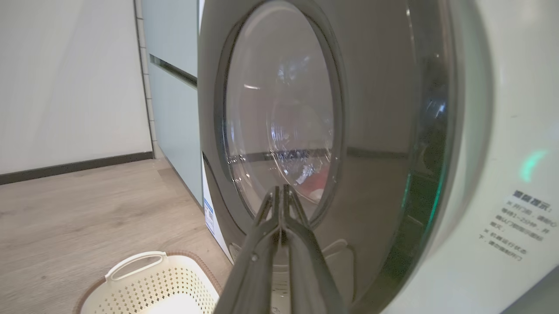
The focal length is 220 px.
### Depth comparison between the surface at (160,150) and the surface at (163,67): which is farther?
the surface at (160,150)

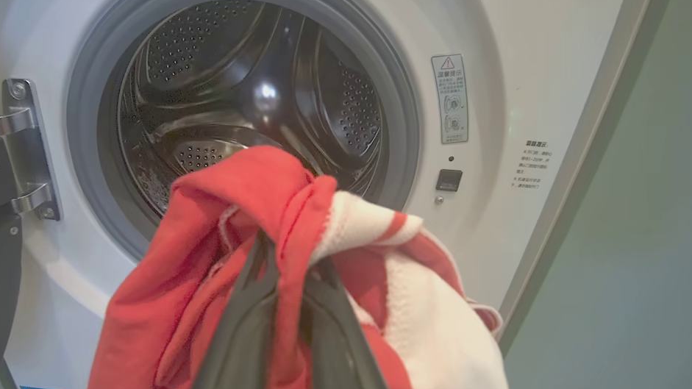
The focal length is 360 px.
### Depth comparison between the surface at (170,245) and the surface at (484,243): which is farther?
the surface at (484,243)

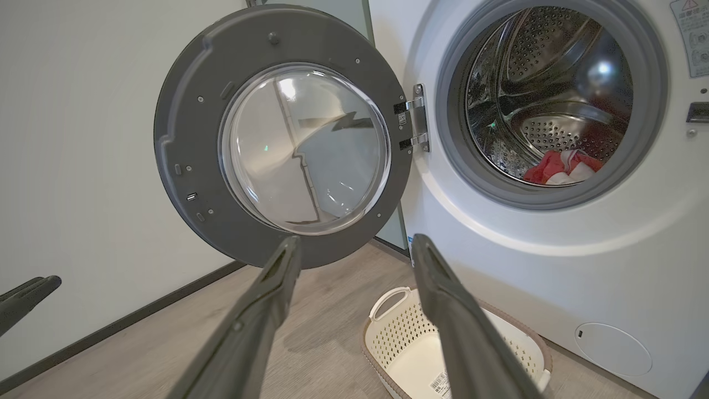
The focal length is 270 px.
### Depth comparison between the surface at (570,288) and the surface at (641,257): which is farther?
the surface at (570,288)

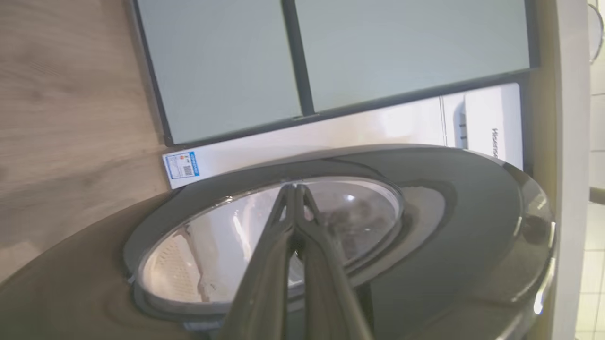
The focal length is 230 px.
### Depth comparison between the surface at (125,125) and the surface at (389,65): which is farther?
the surface at (125,125)

